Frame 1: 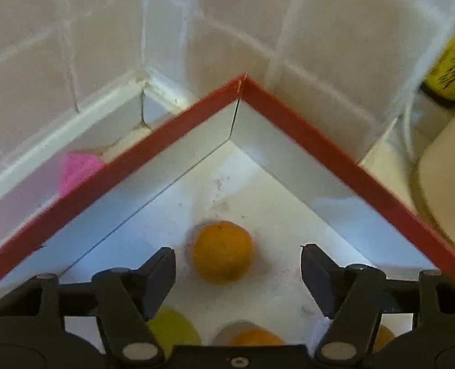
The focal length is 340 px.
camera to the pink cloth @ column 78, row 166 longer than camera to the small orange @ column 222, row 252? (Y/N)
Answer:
Y
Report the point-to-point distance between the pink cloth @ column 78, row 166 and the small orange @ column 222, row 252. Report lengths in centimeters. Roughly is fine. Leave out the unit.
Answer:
14
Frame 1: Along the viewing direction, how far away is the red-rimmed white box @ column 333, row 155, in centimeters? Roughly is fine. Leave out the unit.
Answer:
19
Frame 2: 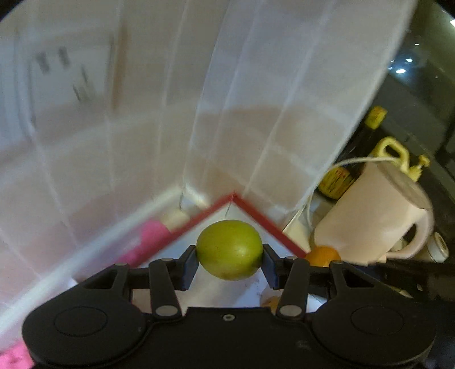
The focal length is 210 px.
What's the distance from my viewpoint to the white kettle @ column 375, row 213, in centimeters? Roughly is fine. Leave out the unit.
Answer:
29
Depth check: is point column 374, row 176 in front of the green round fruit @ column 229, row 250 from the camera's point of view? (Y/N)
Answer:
N
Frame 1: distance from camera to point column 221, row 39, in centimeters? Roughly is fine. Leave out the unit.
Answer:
21
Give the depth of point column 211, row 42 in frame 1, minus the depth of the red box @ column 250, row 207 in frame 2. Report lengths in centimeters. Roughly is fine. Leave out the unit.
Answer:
-9
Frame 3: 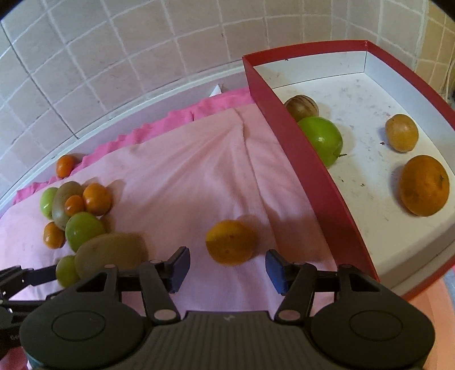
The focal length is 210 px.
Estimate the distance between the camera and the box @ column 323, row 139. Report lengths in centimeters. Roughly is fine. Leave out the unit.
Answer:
17
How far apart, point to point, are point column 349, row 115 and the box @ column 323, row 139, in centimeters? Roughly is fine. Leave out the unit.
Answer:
11
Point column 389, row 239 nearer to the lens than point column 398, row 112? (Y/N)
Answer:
Y
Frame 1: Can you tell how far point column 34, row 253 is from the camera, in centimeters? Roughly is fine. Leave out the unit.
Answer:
15
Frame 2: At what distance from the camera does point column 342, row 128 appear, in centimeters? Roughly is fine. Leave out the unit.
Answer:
20
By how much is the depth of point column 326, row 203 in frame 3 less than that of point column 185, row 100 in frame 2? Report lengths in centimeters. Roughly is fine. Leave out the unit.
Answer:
11
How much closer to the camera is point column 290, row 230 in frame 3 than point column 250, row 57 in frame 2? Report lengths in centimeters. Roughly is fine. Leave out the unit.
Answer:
3
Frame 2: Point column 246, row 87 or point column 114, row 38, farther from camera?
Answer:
point column 246, row 87
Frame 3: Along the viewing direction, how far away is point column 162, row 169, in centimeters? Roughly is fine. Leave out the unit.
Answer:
24
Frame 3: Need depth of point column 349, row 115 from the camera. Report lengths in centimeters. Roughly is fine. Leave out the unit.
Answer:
23
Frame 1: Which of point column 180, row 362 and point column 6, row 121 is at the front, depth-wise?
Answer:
point column 180, row 362
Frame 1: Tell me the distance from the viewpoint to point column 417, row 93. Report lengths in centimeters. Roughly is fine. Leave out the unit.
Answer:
37
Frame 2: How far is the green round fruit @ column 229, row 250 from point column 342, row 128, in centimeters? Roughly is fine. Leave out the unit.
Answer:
18
